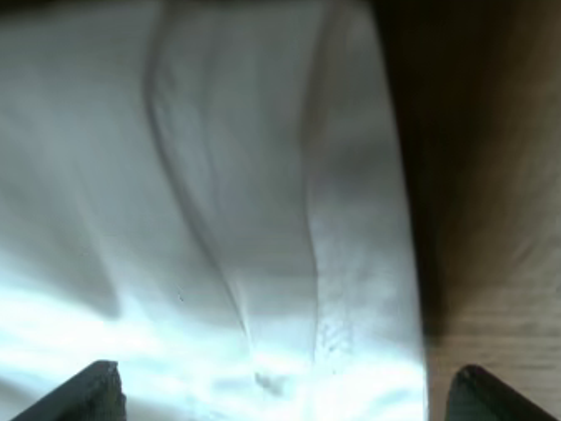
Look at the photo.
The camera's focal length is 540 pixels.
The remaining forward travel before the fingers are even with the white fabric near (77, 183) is 3 cm.
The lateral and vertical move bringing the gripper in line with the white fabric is 4 cm to the left and 3 cm up.
